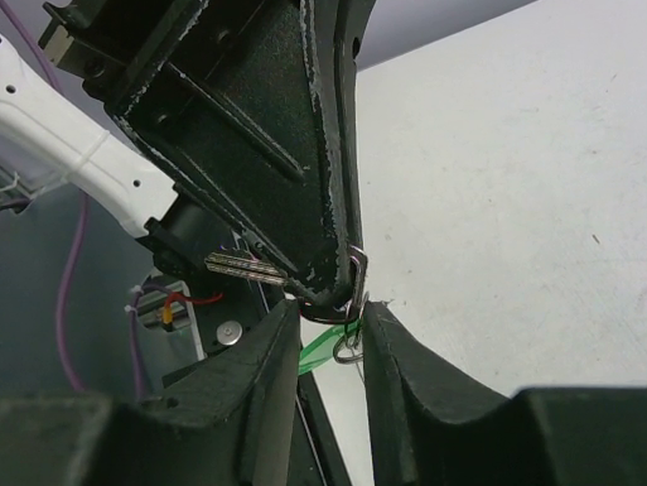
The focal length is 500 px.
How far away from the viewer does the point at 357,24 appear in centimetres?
15.8

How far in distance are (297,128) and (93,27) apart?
0.059 metres

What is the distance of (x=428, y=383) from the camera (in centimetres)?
8.4

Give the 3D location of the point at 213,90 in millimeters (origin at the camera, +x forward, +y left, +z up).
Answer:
(146, 32, 44)

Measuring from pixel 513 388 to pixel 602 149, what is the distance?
31.9cm

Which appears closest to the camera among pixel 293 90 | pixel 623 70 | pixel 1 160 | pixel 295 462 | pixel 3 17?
pixel 293 90

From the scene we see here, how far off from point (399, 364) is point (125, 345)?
0.563 m

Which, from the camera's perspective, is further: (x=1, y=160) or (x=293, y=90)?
(x=1, y=160)

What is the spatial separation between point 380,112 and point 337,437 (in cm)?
43.1

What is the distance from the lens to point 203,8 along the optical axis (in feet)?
0.434

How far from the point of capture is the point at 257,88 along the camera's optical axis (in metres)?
0.142

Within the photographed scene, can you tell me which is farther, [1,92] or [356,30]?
[1,92]

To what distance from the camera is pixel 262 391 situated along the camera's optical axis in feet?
0.271

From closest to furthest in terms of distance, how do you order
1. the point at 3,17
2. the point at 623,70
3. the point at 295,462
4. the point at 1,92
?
the point at 1,92 → the point at 295,462 → the point at 3,17 → the point at 623,70

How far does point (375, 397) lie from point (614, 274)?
0.496 m

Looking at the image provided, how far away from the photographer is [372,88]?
2.363ft

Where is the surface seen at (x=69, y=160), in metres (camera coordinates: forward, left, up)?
(0.438, 0.220, 0.071)

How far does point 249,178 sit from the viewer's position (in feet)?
0.474

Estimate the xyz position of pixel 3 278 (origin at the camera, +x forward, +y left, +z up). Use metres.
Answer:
(0.677, 0.431, -0.048)

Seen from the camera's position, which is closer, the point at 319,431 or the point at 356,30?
the point at 356,30

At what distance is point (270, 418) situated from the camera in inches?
3.52

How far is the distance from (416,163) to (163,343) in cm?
38.1

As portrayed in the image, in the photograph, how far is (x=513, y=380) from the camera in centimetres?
48.0
